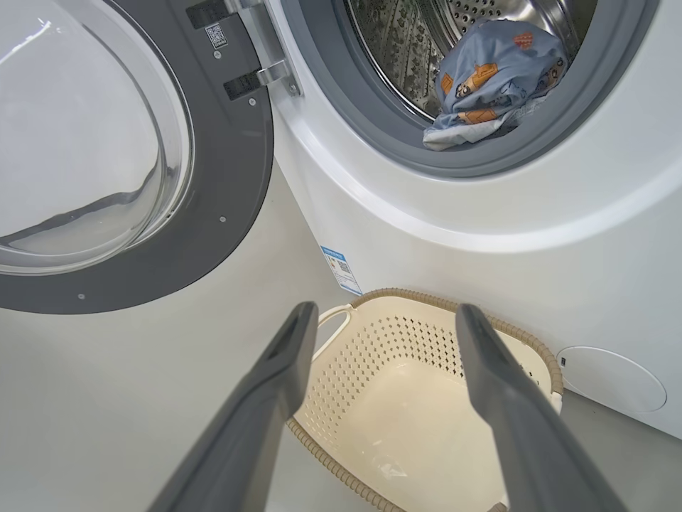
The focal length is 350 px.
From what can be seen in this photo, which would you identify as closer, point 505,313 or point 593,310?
point 593,310

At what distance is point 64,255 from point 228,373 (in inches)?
12.27

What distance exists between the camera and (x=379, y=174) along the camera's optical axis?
40.0 centimetres

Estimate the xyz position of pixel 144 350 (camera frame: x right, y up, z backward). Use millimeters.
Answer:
(-393, -192, -725)

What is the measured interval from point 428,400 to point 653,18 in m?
0.443

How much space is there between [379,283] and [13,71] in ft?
1.508

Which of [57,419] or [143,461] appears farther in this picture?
[57,419]

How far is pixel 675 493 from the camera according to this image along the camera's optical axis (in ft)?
0.898

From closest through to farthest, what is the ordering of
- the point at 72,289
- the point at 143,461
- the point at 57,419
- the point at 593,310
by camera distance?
the point at 593,310, the point at 72,289, the point at 143,461, the point at 57,419

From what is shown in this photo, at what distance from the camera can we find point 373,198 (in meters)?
0.426

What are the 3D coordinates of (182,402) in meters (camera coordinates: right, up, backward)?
(-0.265, -0.248, -0.600)

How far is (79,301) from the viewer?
0.441 m

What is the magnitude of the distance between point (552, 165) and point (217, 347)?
0.633m

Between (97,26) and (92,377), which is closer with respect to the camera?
(97,26)

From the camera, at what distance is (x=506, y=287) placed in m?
0.334

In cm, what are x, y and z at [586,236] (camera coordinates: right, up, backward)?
(18.5, 1.5, -23.8)

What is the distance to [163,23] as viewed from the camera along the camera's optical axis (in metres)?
0.333

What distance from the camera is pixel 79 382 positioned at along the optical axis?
0.694 m

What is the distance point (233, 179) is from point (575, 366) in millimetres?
434

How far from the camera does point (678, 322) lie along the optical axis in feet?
0.726

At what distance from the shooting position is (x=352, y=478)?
0.336 meters

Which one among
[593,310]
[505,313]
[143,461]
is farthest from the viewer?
[143,461]

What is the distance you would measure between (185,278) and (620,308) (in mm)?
483
